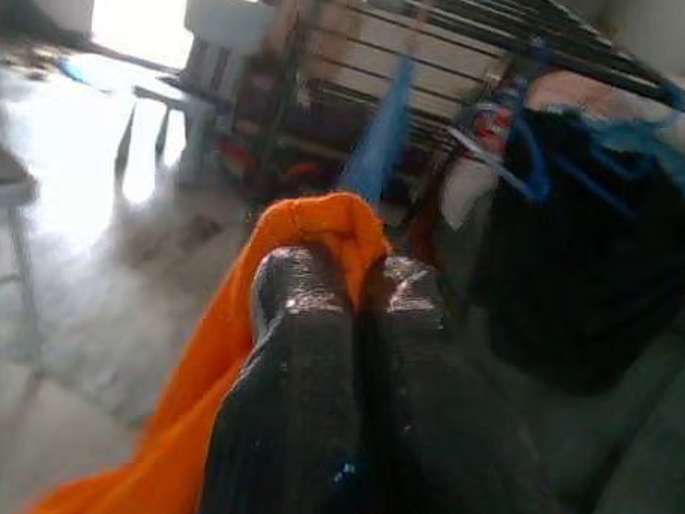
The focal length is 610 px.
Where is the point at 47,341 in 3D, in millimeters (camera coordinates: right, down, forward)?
(-570, 164, 1150)

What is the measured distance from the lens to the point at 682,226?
886mm

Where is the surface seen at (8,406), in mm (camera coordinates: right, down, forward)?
(-553, 247, 983)

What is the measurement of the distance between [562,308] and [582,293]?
3.9 centimetres

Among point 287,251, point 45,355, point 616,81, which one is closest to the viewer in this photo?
point 287,251

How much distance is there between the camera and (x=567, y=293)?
95.5 centimetres

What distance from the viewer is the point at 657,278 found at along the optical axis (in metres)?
0.892

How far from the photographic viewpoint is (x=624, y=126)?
976 millimetres

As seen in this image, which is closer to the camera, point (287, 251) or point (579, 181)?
point (287, 251)

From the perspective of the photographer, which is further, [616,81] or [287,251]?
[616,81]

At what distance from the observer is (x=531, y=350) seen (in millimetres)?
1016

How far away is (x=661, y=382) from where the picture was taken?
3.437 ft

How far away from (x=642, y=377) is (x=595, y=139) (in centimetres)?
42.0

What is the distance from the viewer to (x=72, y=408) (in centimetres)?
103.3

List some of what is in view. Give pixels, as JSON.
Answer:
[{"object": "dark slatted drying rack", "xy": [479, 29]}]

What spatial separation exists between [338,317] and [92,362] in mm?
1189

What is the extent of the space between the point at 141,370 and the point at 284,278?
3.850ft

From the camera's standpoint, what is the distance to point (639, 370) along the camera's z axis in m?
1.079
